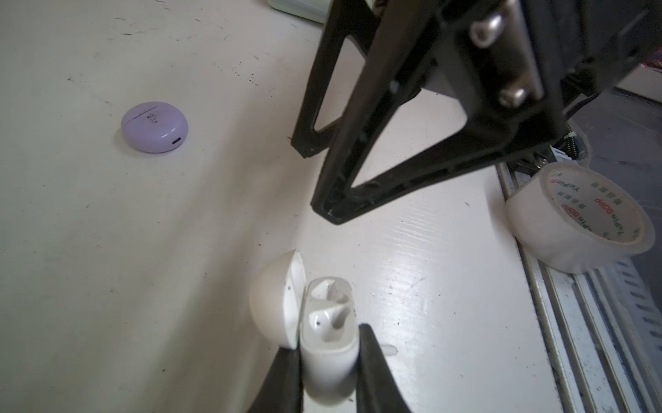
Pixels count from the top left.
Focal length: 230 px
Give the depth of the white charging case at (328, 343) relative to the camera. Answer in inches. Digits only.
2.9
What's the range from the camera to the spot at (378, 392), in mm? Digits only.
62
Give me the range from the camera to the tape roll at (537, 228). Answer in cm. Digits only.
21.7
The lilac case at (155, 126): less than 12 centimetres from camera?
no
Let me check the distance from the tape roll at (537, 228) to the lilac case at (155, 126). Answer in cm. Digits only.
35.5
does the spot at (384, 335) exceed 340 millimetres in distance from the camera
no
